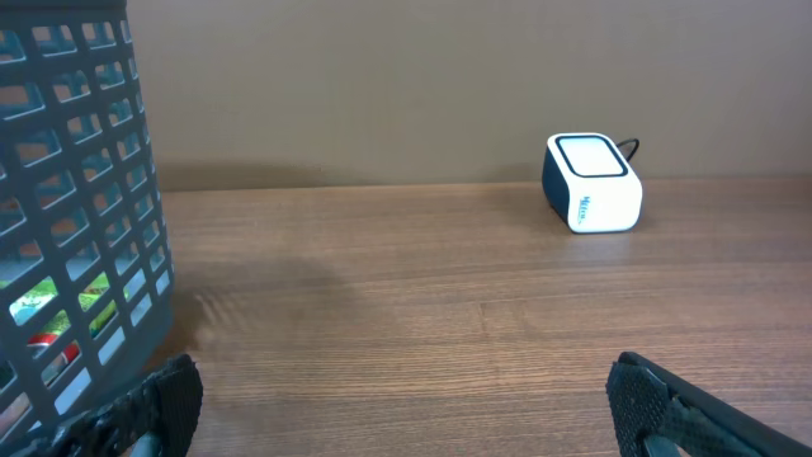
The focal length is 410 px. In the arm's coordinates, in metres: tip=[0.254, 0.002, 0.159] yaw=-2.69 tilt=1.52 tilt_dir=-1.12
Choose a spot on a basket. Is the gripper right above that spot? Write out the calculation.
Basket: at (85, 259)
Going straight down, the gripper lands: below the image
Error right in the image ~ -0.193 m
Error up in the image ~ 0.139 m
Image right, in the arm's axes = (cos(yaw), sin(yaw)) = (cos(-2.69), sin(-2.69)) = (-0.900, -0.436)
Image up, in the arm's axes = (-sin(yaw), cos(yaw)) = (0.436, -0.900)
Move = error right * image right + error up * image up = -0.193 * (-0.900, -0.436) + 0.139 * (0.436, -0.900) = (0.234, -0.041) m
Target = tip + move = (0.254, 0.002) + (0.234, -0.041) = (0.488, -0.039) m
Distance to move = sqrt(0.234**2 + (-0.041)**2) = 0.238 m
Lined up (within 0.02 m)? 0.238 >= 0.02, so no
